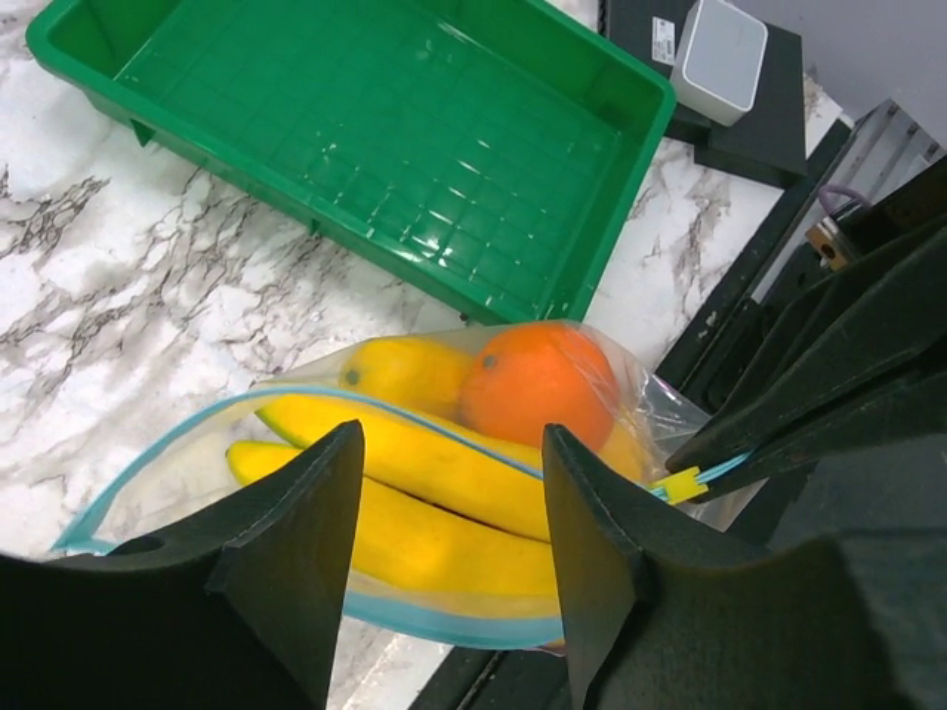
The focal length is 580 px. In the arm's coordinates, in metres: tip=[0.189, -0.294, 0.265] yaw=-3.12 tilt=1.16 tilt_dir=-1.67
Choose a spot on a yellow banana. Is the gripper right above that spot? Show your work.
Yellow banana: at (409, 457)
Going straight down, the gripper lands at: (399, 468)
Gap right in the picture ≈ 0.004 m
Gap up in the picture ≈ 0.004 m
Picture right, in the arm's axes = (cos(yaw), sin(yaw)) = (cos(-3.12), sin(-3.12)) = (-1.000, -0.022)
Picture up, in the arm's axes = (-sin(yaw), cos(yaw)) = (0.022, -1.000)
Move = gap right · picture right + gap up · picture up = 0.004 · (-1.000, -0.022) + 0.004 · (0.022, -1.000) = (-0.004, -0.004) m
Goal = tip + move = (0.189, -0.294) + (-0.004, -0.004) = (0.185, -0.298) m
Distance to move = √((-0.004)² + (-0.004)²) = 0.006 m
Lined up (within 0.02 m)? 0.006 < 0.02, so yes
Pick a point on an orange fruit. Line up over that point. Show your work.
Orange fruit: at (537, 376)
Going straight down, the gripper lands at: (399, 468)
Gap right in the picture ≈ 0.059 m
Gap up in the picture ≈ 0.041 m
Picture right, in the arm's axes = (cos(yaw), sin(yaw)) = (cos(-3.12), sin(-3.12)) = (-1.000, -0.022)
Picture up, in the arm's axes = (-sin(yaw), cos(yaw)) = (0.022, -1.000)
Move = gap right · picture right + gap up · picture up = 0.059 · (-1.000, -0.022) + 0.041 · (0.022, -1.000) = (-0.058, -0.042) m
Goal = tip + move = (0.189, -0.294) + (-0.058, -0.042) = (0.131, -0.336) m
Distance to move = √((-0.058)² + (-0.042)²) = 0.072 m
Lined up to begin with (within 0.02 m)? 0.072 ≥ 0.02, so no
